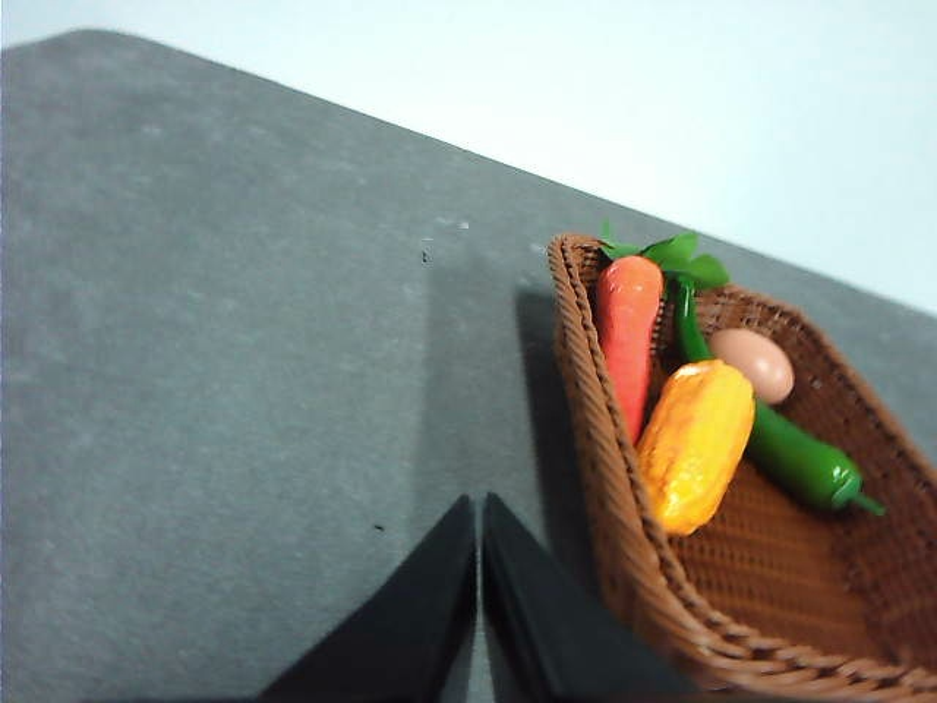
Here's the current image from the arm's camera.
If you cropped inward from the right edge of this photo, which would be cut off first, the red-orange carrot or the green pepper near (797, 456)? -> the green pepper
Should a person facing the camera turn right to look at the red-orange carrot? -> no
If the image were mirrored left to right before planning, on which side, left or right, would the green pepper near (797, 456) appear? -> left
Is it true that the corn is anywhere but the right half of the image? -> no
To move the egg near (753, 363) toward the frame edge it is already nearest, should the wrist yaw right or left? -> left
